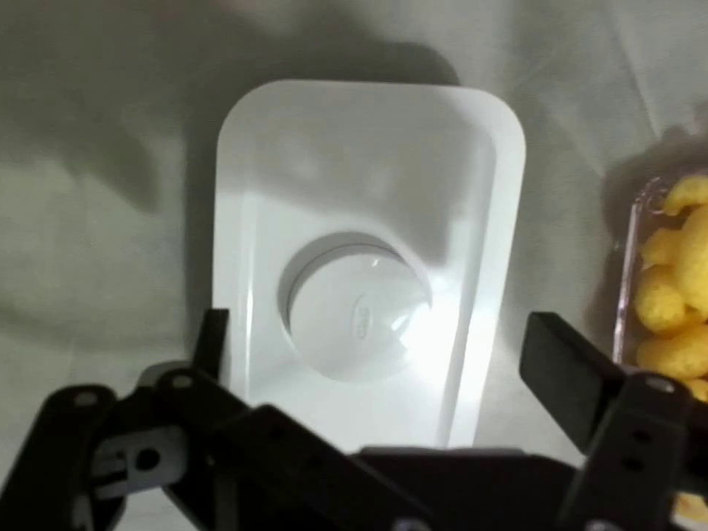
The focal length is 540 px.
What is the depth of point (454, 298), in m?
0.230
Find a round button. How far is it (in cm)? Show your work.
Position in the image: (359, 308)
Opposite edges: (330, 378), (382, 248)
Span in pixels = sqrt((382 - 330)^2 + (378 - 248)^2) = 140 px
Physical span: about 6.0 cm
Depth = focal length * physical span / span in pixels = 540 * 6.0 / 140 = 23.1 cm
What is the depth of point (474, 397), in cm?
24.5
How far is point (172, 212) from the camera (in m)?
0.218
